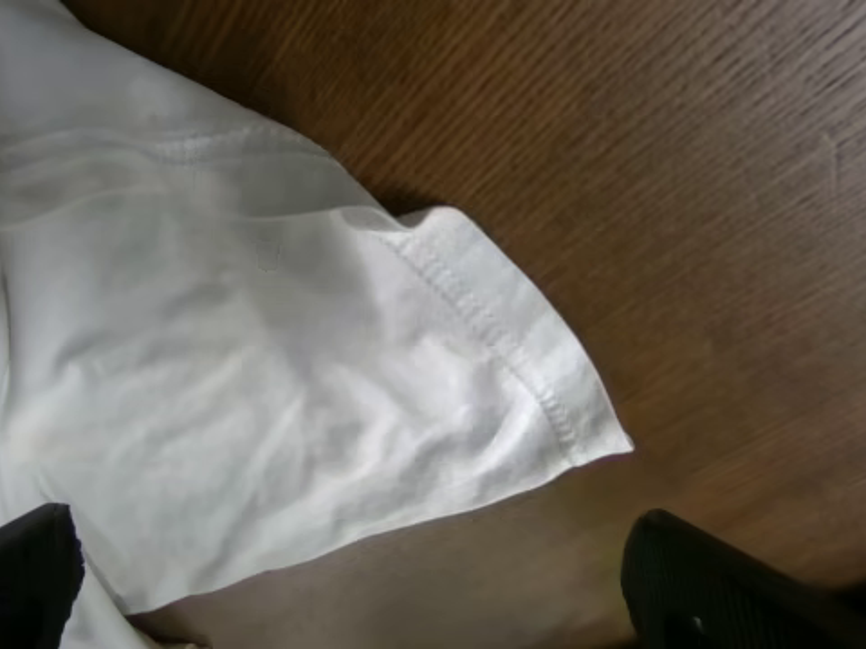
Input: How much more must the gripper move forward for its fingers to be level with the white cloth near 123,323? Use centimeters. No need to be exact.
Output: approx. 9 cm
Input: can u tell if the white cloth near 123,323 is left or right of gripper
Output: left
